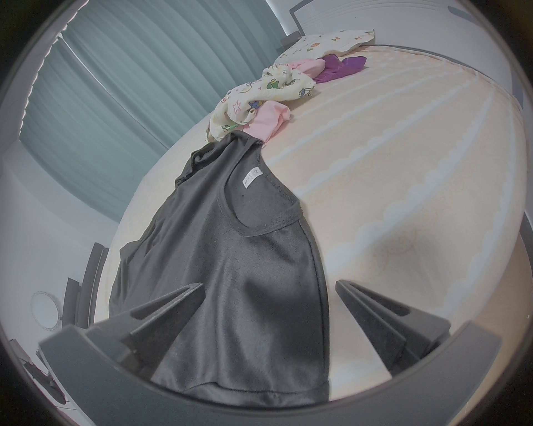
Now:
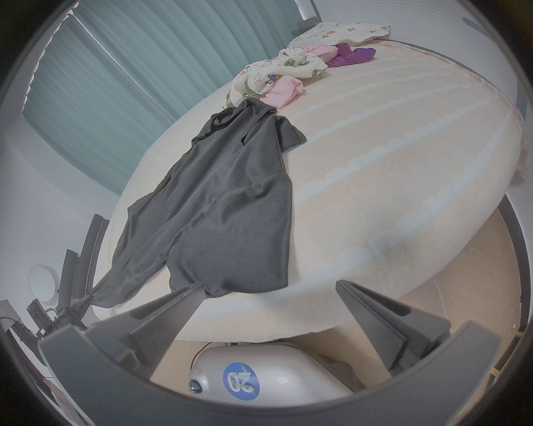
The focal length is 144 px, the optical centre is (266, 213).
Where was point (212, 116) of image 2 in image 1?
[193, 153]
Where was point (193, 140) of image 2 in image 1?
[176, 181]
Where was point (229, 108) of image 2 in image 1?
[210, 144]
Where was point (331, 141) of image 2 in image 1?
[329, 193]
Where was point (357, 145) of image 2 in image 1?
[365, 199]
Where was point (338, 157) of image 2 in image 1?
[341, 221]
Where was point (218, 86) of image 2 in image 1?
[208, 110]
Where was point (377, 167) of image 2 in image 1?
[394, 237]
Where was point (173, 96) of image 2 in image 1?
[164, 123]
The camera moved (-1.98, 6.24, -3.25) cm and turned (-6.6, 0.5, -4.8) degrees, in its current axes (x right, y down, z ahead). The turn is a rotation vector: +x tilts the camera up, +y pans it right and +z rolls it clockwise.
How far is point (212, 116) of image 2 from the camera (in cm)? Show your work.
In image 1: (193, 153)
Lens distortion: too large to triangulate
Estimated depth ≈ 29.6 cm
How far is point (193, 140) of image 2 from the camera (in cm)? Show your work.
In image 1: (176, 181)
Lens distortion: too large to triangulate
Estimated depth ≈ 33.4 cm
